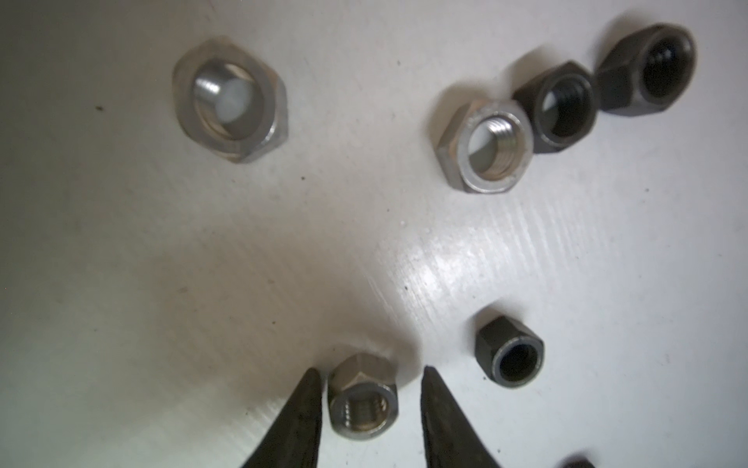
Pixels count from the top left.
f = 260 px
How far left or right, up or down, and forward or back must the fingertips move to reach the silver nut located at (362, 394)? Move 0.4 cm to the left, 0.2 cm down and 0.4 cm back.
